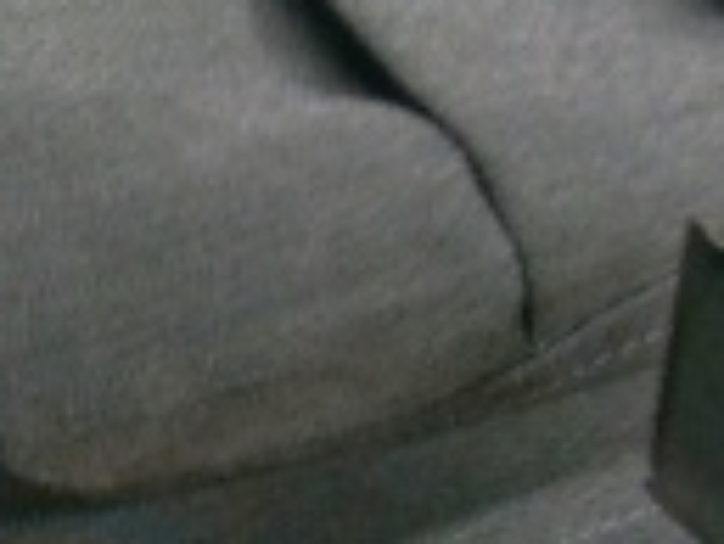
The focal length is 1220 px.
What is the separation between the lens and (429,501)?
122 mm

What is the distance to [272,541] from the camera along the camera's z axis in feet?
0.37

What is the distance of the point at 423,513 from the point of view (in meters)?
0.12

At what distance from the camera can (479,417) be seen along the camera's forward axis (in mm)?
127
